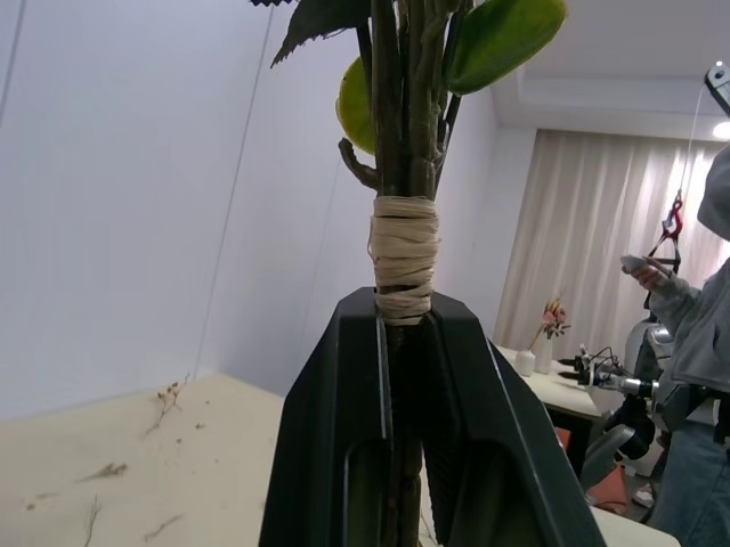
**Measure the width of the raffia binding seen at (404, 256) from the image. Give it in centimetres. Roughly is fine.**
1 cm

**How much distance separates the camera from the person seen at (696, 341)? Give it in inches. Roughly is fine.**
40 in

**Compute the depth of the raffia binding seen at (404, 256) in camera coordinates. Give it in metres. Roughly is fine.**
0.08 m

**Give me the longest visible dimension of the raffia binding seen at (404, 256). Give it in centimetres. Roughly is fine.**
2 cm

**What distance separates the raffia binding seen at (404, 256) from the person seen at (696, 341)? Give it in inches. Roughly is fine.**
48 in

